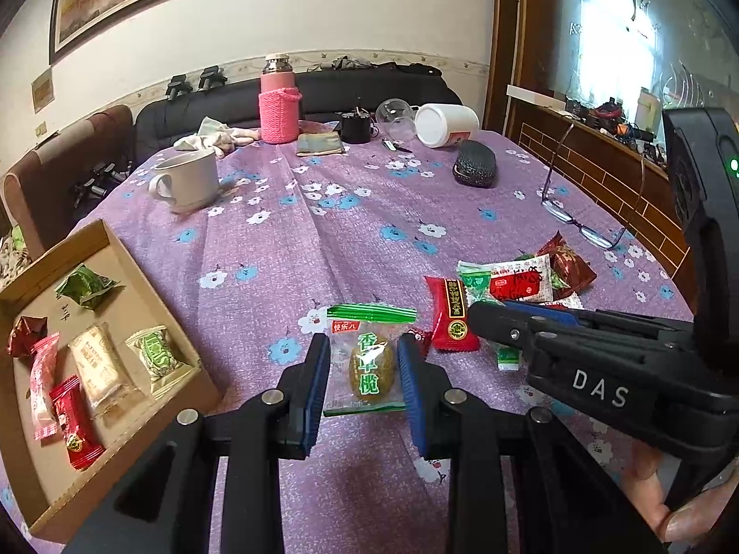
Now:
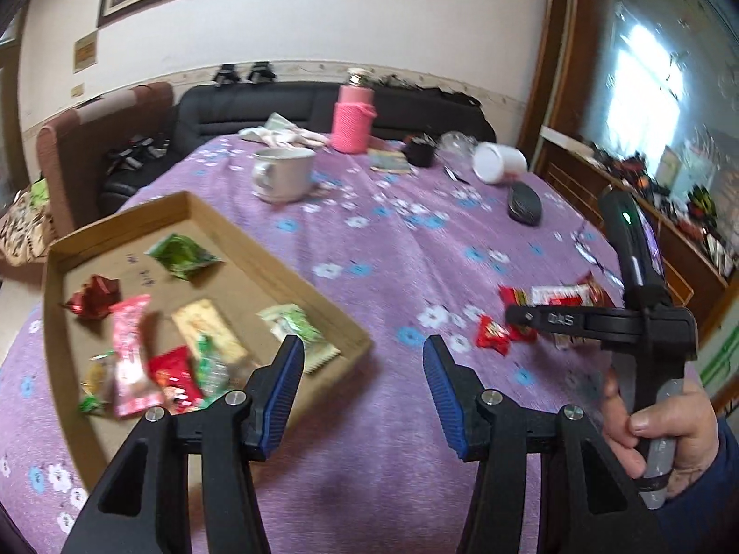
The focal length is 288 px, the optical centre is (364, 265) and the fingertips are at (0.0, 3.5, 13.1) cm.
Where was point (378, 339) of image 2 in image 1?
[244, 359]
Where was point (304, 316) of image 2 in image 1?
[160, 340]
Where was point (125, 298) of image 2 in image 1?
[48, 334]
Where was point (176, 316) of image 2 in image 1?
[73, 346]
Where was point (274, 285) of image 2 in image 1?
[152, 307]
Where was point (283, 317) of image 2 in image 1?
[142, 343]
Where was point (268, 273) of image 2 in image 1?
[145, 293]
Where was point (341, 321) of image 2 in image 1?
[182, 345]
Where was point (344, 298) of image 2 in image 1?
[221, 310]
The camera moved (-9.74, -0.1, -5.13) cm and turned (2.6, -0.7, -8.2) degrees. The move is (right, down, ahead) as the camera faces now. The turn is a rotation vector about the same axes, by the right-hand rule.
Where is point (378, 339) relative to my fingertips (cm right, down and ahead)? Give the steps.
In image 1: (244, 359)
Lens distortion: too large to triangulate
Estimated depth ≈ 22.4 cm
Right of the camera = (x - centre x) * depth / focal length = (378 - 364) * 22.4 / 288 = 1.1 cm
Down from the camera = (y - centre y) * depth / focal length = (339 - 265) * 22.4 / 288 = 5.8 cm
From the fingertips = (right, down, depth) - fingertips = (1.1, 5.8, 22.4) - (0.0, 3.5, 13.1) = (1.1, 2.3, 9.3) cm
Would closing now pinch that exact spot? no
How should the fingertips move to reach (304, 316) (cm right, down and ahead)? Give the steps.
In image 1: (160, 340)
Lens distortion: too large to triangulate
Estimated depth ≈ 20.4 cm
Right of the camera = (x - centre x) * depth / focal length = (304 - 364) * 20.4 / 288 = -4.2 cm
Down from the camera = (y - centre y) * depth / focal length = (316 - 265) * 20.4 / 288 = 3.6 cm
From the fingertips = (right, down, depth) - fingertips = (-4.2, 3.6, 20.4) - (0.0, 3.5, 13.1) = (-4.2, 0.1, 7.3) cm
Would closing now pinch that exact spot? no
